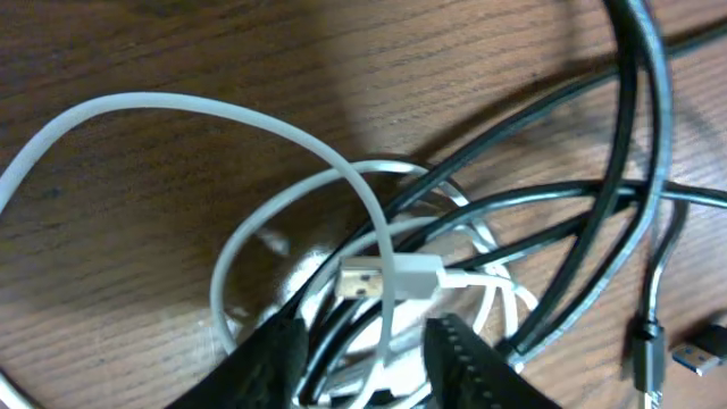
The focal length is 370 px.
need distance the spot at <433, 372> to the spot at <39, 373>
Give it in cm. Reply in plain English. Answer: Taking depth into account, the spot at <433, 372> and the spot at <39, 373> are 9.9 cm apart.
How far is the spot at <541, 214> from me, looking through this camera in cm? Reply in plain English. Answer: The z-distance from the camera to the spot at <541, 214> is 12.6 cm.
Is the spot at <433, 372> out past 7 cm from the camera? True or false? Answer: true
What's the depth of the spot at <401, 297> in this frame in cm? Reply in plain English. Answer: The spot at <401, 297> has a depth from the camera of 9.4 cm.
